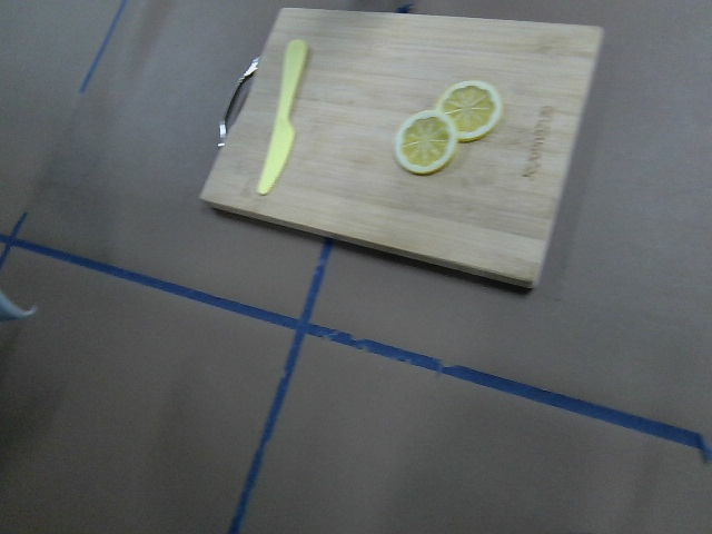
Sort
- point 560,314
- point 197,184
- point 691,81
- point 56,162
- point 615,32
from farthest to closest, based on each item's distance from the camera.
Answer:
1. point 56,162
2. point 197,184
3. point 615,32
4. point 691,81
5. point 560,314

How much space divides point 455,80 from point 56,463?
1.706ft

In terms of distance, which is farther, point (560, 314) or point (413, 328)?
point (413, 328)

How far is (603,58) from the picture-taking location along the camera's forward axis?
0.45 metres

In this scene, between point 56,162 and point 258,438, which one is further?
point 56,162

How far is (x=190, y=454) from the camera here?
17.69 inches

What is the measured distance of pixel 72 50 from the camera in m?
0.69

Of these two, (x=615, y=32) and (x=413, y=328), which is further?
(x=615, y=32)

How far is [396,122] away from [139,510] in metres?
0.41

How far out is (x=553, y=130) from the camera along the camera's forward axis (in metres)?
0.43

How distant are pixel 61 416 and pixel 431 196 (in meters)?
0.41

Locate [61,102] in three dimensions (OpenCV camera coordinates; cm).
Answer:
(-37.9, -20.9, 65.8)

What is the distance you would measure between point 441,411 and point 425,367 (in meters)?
0.04

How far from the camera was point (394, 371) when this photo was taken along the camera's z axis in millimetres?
419

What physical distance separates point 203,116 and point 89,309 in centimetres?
24.2

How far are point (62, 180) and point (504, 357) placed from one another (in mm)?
540

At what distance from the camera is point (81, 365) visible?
516 millimetres

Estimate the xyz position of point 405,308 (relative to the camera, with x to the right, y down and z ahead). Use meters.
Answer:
(0.040, 0.037, 0.433)

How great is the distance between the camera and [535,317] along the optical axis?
39.8 cm

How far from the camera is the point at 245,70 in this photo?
57.8cm

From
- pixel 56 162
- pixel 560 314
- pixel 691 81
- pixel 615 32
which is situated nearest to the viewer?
pixel 560 314

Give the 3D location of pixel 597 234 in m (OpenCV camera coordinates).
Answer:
(0.189, -0.024, 0.403)

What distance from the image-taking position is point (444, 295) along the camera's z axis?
1.398 feet
